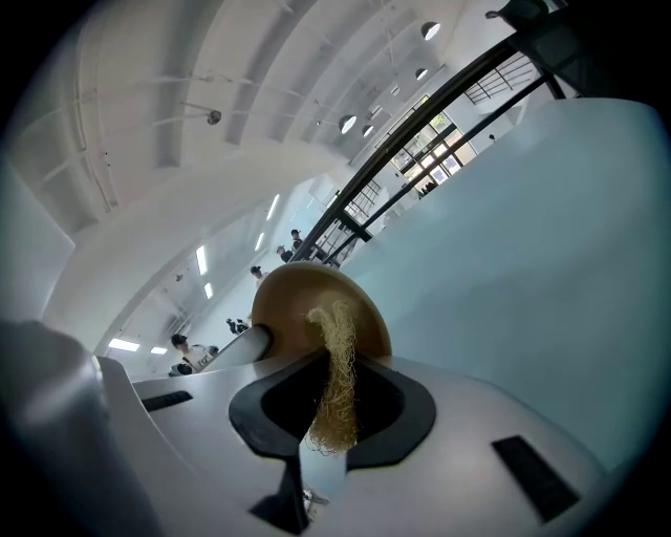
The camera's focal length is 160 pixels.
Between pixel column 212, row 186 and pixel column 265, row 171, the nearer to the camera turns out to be pixel column 212, row 186.
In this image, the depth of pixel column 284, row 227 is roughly 6.14 meters.
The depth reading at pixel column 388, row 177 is 6.18 meters.
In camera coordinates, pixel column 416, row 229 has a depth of 0.45 meters.
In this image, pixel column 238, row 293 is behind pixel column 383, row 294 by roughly 4.92 meters.
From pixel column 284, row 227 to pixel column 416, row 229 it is 6.38 meters.
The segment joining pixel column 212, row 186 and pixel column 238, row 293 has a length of 4.08 meters.
